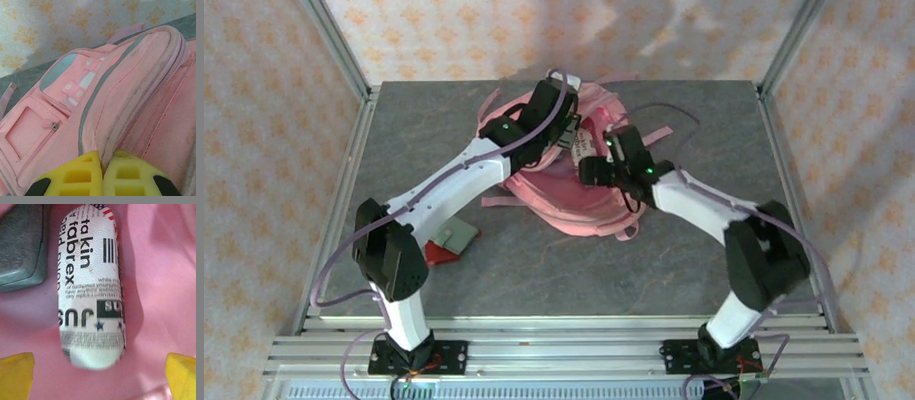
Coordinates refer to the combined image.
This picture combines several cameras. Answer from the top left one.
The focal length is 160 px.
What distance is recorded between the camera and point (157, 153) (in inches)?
3.59

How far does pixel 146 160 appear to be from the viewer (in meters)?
0.09

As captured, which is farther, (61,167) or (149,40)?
(149,40)

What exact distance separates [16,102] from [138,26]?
16.06 inches

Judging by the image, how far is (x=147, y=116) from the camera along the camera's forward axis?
0.10 meters

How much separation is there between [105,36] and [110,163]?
1.481 feet

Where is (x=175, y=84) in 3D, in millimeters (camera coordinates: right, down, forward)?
(54, -9, 109)

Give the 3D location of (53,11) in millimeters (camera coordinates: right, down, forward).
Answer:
(-101, -198, 371)

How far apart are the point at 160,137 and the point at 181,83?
0.134 ft

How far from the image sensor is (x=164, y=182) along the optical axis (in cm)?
5.7

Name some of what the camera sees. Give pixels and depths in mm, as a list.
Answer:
- student bag (138, 102): 86 mm

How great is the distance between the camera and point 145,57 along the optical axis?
10.4cm

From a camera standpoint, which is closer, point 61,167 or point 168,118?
point 61,167

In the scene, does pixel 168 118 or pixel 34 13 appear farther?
pixel 34 13

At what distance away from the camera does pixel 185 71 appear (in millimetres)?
111

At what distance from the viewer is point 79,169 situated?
0.236 ft

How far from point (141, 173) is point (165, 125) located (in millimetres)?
43

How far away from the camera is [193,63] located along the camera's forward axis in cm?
11.2
